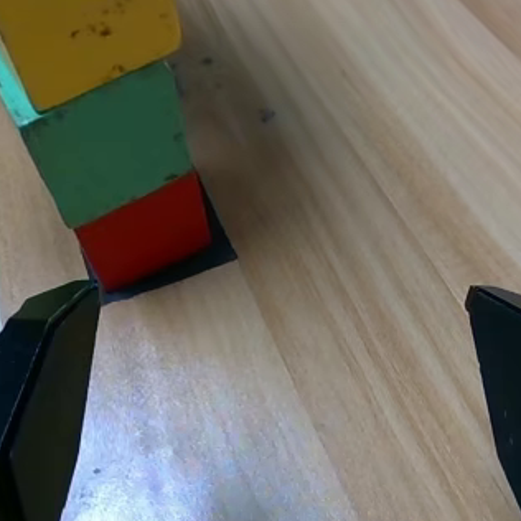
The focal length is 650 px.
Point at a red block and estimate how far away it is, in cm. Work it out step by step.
Position in the image: (152, 233)
Opposite edges: (91, 263), (203, 207)
Span in pixels = sqrt((203 - 91)^2 + (263 - 207)^2) = 125 px
Physical span: about 3.8 cm
Depth = focal length * physical span / span in pixels = 650 * 3.8 / 125 = 19.8 cm
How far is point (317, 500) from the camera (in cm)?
16.6
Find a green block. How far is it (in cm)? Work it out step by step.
Position in the image: (109, 147)
Opposite edges: (23, 136), (165, 65)
Span in pixels = sqrt((165 - 23)^2 + (136 - 65)^2) = 159 px
Physical span: about 3.6 cm
Depth = focal length * physical span / span in pixels = 650 * 3.6 / 159 = 14.7 cm
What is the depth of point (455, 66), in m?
0.252
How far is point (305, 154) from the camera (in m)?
0.235
